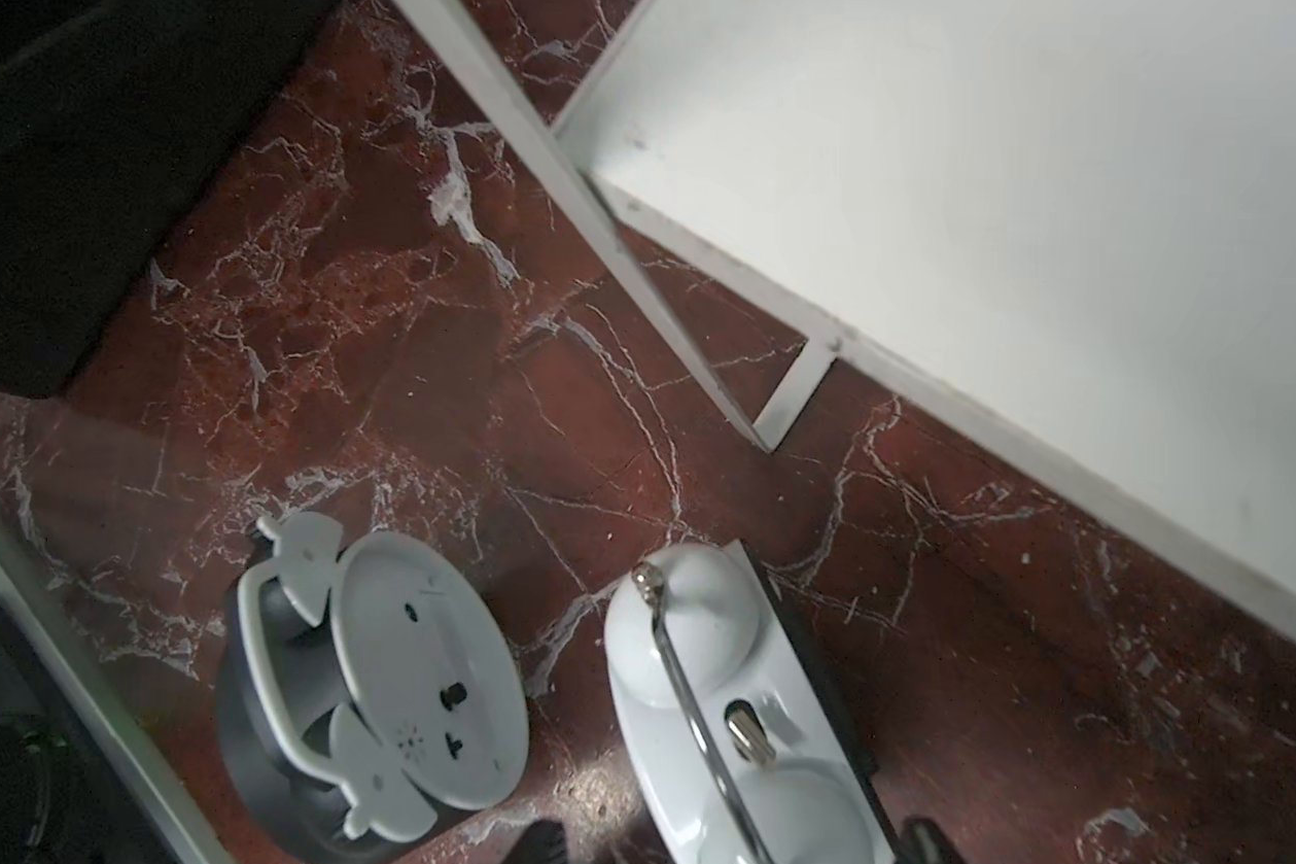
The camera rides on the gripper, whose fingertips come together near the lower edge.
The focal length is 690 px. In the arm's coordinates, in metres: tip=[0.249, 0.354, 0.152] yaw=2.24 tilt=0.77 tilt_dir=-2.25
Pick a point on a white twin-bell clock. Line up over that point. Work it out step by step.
White twin-bell clock: pixel (740, 779)
Where the gripper would land: (779, 800)
Error right in the picture ≈ -0.009 m
Error up in the picture ≈ 0.003 m
Picture right, in the arm's axes = (cos(yaw), sin(yaw)) = (cos(2.24), sin(2.24)) = (-0.620, 0.784)
Picture up, in the arm's axes = (-sin(yaw), cos(yaw)) = (-0.784, -0.620)
Move = error right × picture right + error up × picture up = -0.009 × (-0.620, 0.784) + 0.003 × (-0.784, -0.620) = (0.003, -0.009) m
Goal = tip + move = (0.249, 0.354) + (0.003, -0.009) = (0.252, 0.345) m
Length of the move = √(0.003² + (-0.009)²) = 0.009 m
Lined up to begin with (within 0.02 m)? 0.009 < 0.02, so yes
